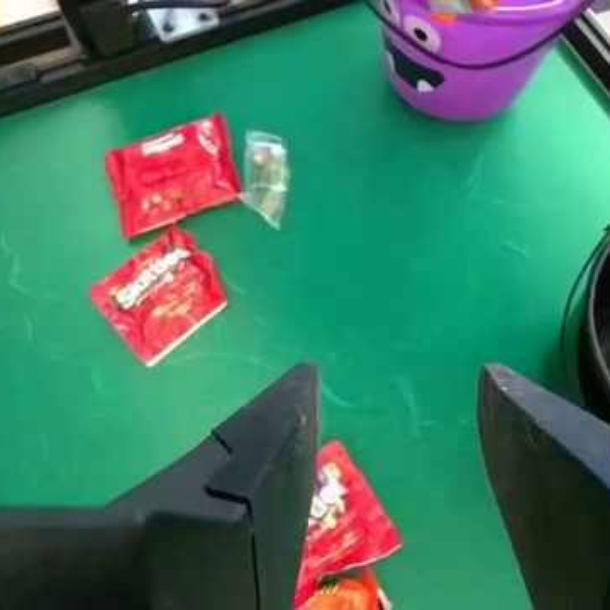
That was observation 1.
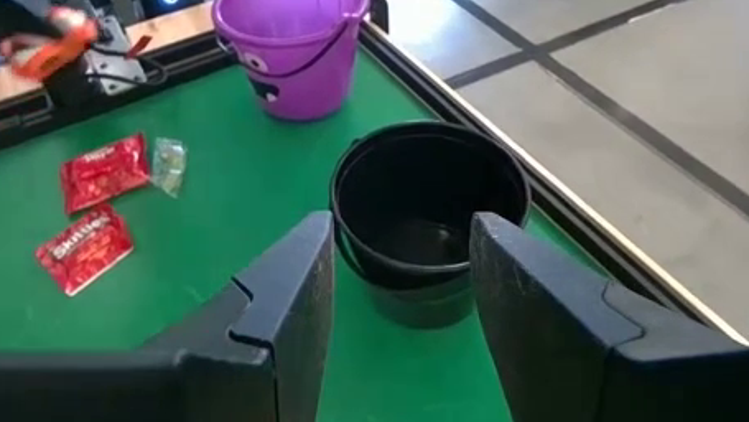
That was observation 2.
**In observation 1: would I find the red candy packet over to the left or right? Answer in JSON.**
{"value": "left"}

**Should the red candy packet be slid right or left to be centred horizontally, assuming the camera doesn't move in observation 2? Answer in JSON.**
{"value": "right"}

